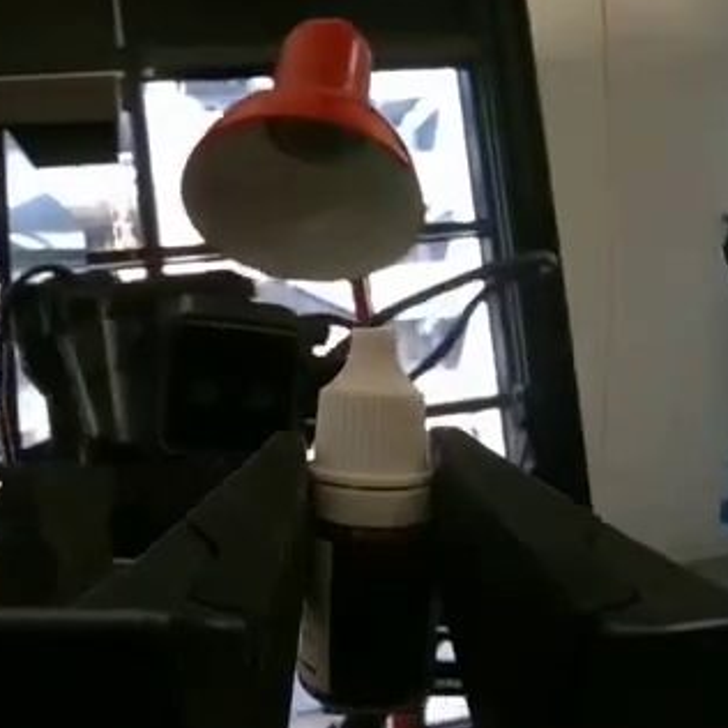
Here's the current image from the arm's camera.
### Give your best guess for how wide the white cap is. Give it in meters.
About 0.013 meters, judging by the image.

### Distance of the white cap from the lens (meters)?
Its depth is about 0.093 meters.

